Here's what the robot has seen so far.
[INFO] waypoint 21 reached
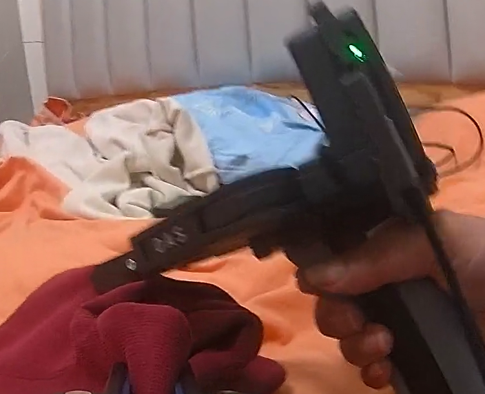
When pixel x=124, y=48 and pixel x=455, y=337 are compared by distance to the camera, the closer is pixel x=455, y=337.
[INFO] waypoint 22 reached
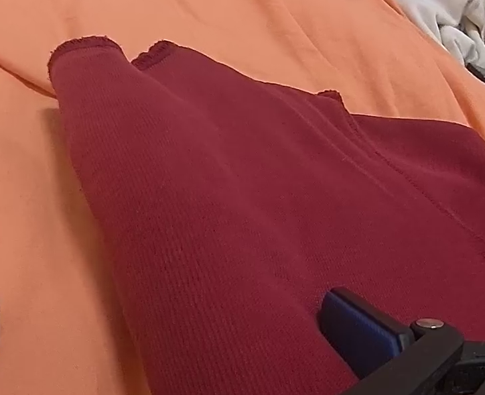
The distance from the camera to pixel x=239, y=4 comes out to 45.1cm.
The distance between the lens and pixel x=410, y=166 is 27.4cm.
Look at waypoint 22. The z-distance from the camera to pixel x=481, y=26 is 65.9cm.
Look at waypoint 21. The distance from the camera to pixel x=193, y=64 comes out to 124.2cm.
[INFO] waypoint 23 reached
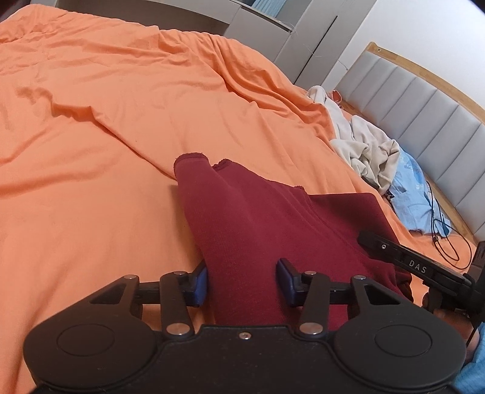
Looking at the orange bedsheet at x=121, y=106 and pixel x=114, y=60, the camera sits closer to the orange bedsheet at x=121, y=106.
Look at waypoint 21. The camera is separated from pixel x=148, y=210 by 69.0cm.
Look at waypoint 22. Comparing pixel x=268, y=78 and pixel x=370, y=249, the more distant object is pixel x=268, y=78.
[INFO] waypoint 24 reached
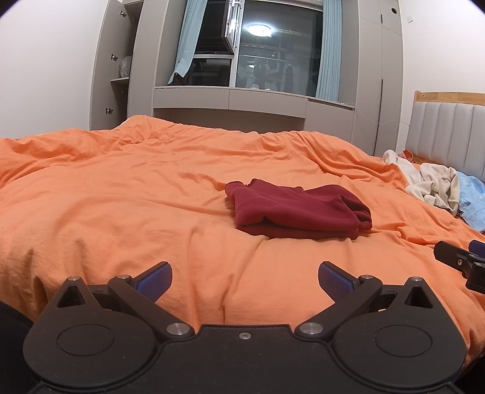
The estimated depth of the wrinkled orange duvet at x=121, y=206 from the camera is 24.0cm.
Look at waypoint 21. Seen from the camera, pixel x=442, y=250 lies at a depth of 17.1cm.
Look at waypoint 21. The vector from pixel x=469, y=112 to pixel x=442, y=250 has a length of 70.4cm.
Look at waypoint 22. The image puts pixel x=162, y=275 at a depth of 14.5cm.
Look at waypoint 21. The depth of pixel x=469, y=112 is 77.2cm.
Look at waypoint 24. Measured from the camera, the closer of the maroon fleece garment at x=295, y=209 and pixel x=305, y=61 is the maroon fleece garment at x=295, y=209.
